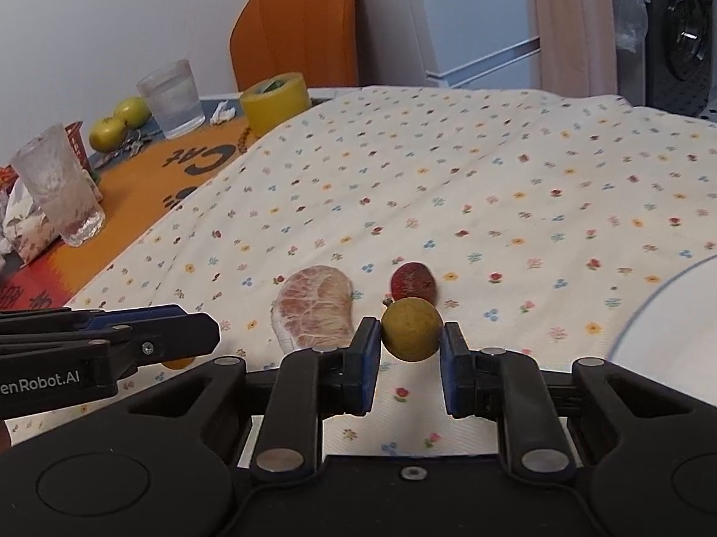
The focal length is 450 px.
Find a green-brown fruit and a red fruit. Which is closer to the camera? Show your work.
Green-brown fruit: pixel (412, 324), depth ≈ 13.6 cm
Red fruit: pixel (412, 280), depth ≈ 23.7 cm
Depths: 13.6 < 23.7
Answer: green-brown fruit
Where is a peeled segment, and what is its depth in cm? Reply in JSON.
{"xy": [314, 302], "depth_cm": 24.4}
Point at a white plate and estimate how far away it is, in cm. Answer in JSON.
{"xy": [705, 335], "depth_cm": 16.6}
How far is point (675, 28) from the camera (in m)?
1.34
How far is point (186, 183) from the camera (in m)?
0.46
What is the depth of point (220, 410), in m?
0.07
